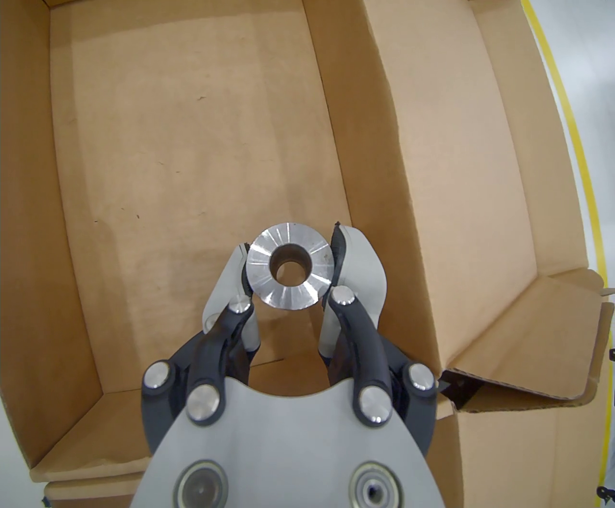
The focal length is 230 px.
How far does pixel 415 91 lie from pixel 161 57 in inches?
7.02

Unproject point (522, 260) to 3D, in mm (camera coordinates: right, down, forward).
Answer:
(206, 14, 195)

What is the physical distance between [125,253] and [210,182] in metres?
0.076

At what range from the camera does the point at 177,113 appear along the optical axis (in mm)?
161

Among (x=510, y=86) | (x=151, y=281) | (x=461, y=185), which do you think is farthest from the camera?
(x=510, y=86)

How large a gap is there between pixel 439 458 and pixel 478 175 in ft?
0.615

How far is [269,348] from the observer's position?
0.166 m

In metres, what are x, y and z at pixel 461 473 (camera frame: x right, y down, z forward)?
(0.092, 0.128, 0.113)

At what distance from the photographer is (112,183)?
6.13 inches

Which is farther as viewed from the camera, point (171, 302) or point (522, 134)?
point (522, 134)

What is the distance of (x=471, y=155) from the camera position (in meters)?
0.150

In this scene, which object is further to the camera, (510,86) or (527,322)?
(510,86)

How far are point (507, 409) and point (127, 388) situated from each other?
23.0cm

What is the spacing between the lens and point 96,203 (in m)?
0.154

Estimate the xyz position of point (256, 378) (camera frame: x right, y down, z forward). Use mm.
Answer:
(-28, 89, 152)

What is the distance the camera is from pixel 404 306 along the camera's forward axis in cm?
13.2

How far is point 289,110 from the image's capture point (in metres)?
0.170

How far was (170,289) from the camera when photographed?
16.0 cm

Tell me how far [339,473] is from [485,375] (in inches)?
4.18

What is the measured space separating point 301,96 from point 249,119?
0.044 meters

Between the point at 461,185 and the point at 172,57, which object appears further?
the point at 172,57

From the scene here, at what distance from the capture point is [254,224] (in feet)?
0.547

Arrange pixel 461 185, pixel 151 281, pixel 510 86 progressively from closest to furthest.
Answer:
pixel 461 185
pixel 151 281
pixel 510 86
